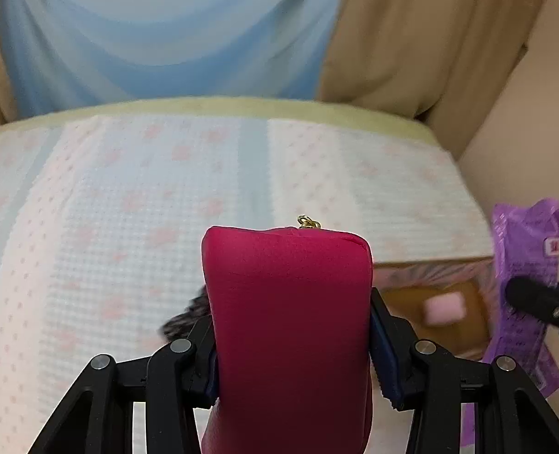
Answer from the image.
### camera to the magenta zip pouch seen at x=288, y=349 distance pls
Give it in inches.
Approximately 3.4 in.

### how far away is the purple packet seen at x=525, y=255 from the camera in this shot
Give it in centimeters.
The purple packet seen at x=525, y=255 sits about 11.2 cm away.

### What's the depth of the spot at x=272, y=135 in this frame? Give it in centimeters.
The camera is 60.3 cm from the spot at x=272, y=135.

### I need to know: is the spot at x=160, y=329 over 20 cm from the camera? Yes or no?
Yes

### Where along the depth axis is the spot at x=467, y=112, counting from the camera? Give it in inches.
Roughly 26.9 in.

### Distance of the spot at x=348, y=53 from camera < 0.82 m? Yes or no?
Yes

